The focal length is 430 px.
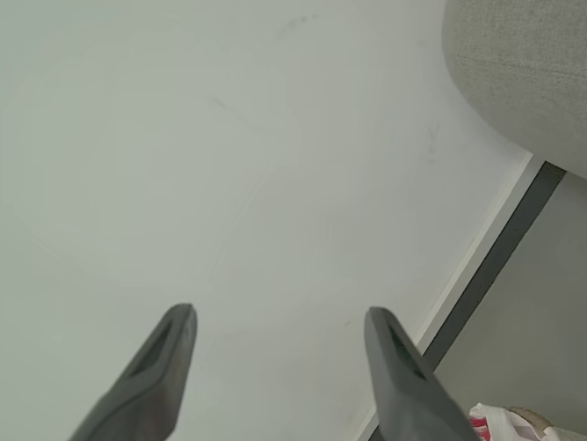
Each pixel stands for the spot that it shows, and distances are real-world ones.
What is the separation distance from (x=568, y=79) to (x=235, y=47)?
360 millimetres

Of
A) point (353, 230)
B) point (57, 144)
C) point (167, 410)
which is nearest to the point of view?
point (167, 410)

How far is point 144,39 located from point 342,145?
258 mm

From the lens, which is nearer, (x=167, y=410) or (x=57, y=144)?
(x=167, y=410)

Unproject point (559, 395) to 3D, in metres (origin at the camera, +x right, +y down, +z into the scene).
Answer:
(0.341, 0.221, 0.520)

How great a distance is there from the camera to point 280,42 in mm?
520

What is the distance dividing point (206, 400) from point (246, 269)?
26.7 cm

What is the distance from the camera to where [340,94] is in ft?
1.808

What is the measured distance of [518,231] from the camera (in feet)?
2.160

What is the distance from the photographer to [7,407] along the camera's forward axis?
2.152ft

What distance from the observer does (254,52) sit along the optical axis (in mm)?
519

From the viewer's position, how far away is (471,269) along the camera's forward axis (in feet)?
2.190

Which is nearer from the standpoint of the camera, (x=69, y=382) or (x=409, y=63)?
(x=409, y=63)

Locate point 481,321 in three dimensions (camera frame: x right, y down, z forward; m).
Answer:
(0.307, 0.164, 0.687)

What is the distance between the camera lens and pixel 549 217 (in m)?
0.634

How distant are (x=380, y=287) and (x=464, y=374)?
21.0 centimetres

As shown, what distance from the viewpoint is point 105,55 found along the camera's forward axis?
0.498m

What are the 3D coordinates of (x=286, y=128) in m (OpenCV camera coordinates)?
(-0.010, -0.111, 0.557)

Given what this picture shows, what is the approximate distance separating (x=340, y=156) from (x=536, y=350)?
37.9cm

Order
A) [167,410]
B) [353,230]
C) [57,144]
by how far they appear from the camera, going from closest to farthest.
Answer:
[167,410] → [57,144] → [353,230]

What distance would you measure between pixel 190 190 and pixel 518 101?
38.9 cm

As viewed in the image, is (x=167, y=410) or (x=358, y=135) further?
(x=358, y=135)

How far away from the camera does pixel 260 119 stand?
0.548m
